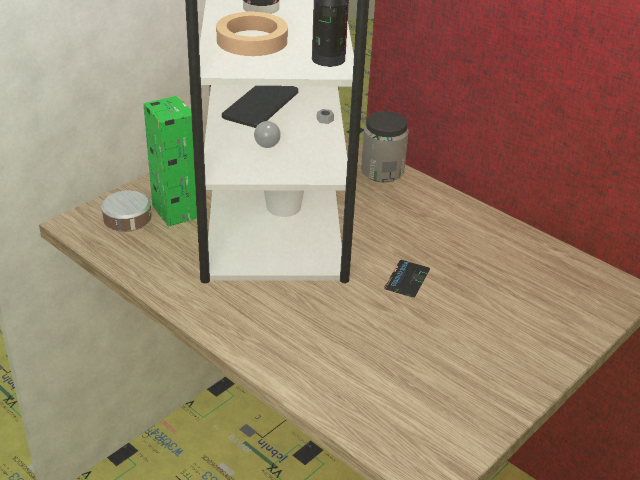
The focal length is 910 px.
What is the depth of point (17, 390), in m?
2.039
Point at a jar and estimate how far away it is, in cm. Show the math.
Position in the image: (384, 146)
Edge pixels: (380, 181), (388, 111)
Size in the image = sqrt((388 - 380)**2 + (181 - 111)**2) = 70 px
Actual size ~ 13.2 cm
Depth = focal length * actual size / size in the image = 910 * 13.2 / 70 = 171.6 cm
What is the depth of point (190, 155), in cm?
154.4
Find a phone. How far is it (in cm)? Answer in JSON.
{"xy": [259, 104], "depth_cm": 156.7}
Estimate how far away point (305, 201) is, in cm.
166.3
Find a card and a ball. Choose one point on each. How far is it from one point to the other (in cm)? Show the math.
Card: at (407, 278), depth ~ 151.0 cm
Ball: at (267, 134), depth ~ 143.9 cm
Gap in the image plane ~ 32.4 cm
Depth gap = 151.0 - 143.9 = 7.1 cm
Straight-line distance = sqrt(gap in the image plane**2 + depth gap**2) = sqrt(32.4**2 + 7.1**2) = 33.2 cm
